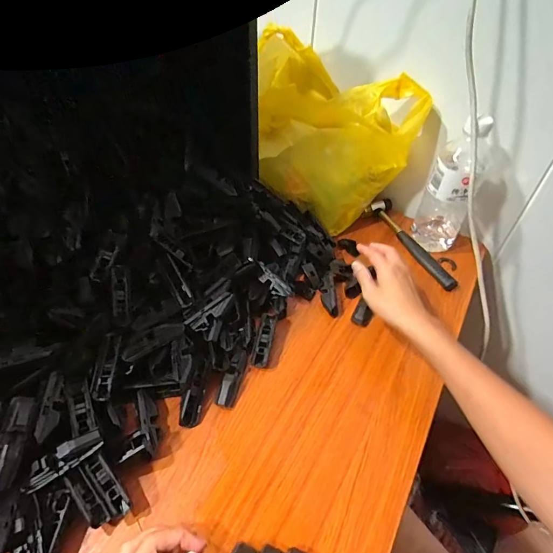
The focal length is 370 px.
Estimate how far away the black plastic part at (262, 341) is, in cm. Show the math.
Edges: (270, 313), (257, 367)
Actual size: about 7.0 cm
Apparent size = sqrt((270 - 257)^2 + (367 - 313)^2) = 56 px
Depth = focal length * actual size / apparent size = 370 * 7.0 / 56 = 46.2 cm
